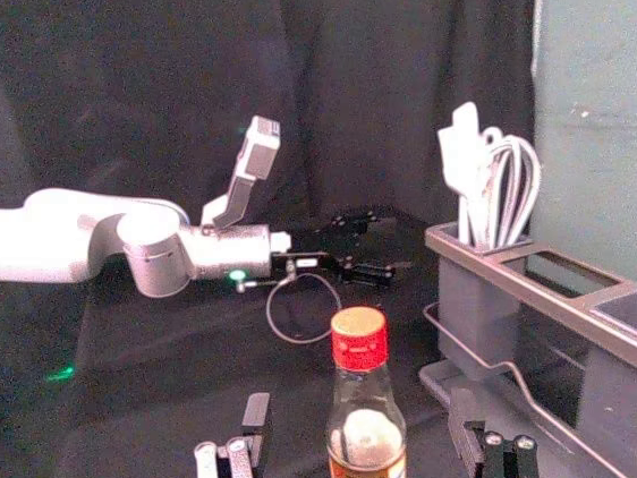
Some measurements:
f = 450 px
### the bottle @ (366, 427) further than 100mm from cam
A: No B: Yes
B

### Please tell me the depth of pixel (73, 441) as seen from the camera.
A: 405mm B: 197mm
A

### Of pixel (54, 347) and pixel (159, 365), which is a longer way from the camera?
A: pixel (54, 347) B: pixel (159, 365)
A

